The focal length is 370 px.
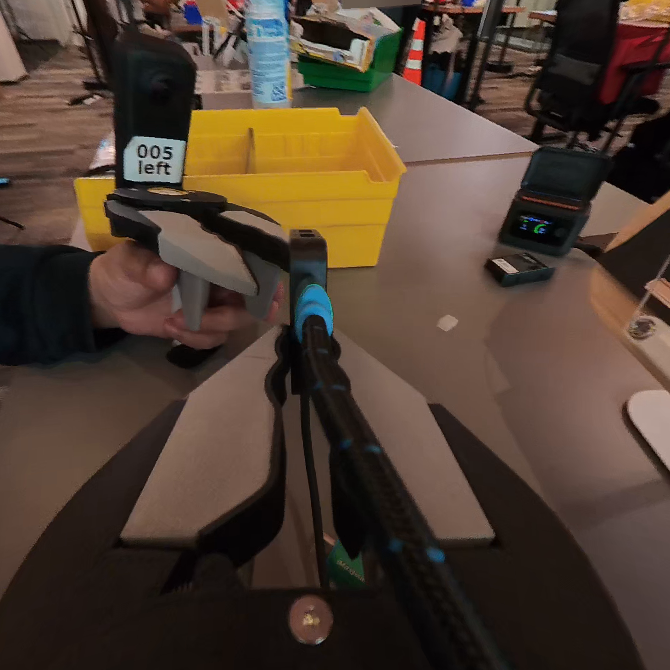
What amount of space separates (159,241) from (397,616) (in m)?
0.188

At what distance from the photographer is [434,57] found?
4.056 metres

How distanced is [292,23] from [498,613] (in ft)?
3.717

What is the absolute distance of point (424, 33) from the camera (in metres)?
3.282

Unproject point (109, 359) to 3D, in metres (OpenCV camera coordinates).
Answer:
(-0.190, 0.021, 0.296)

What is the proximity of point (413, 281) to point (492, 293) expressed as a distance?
0.078 m

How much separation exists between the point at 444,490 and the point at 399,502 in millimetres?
11

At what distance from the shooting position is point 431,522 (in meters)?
0.066

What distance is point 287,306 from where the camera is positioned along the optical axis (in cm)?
35.5

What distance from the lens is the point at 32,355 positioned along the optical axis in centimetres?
28.8

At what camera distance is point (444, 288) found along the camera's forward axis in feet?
1.281

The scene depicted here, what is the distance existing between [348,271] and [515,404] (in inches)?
8.24

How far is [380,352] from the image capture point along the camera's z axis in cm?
31.8

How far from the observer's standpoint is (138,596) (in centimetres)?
5.0

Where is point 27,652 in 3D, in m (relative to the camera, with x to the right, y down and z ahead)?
(-0.041, 0.043, 0.043)

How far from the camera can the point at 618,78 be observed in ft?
6.676

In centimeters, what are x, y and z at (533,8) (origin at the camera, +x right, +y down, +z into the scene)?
(249.7, -413.9, 531.4)

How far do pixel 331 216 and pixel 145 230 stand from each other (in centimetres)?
20.3
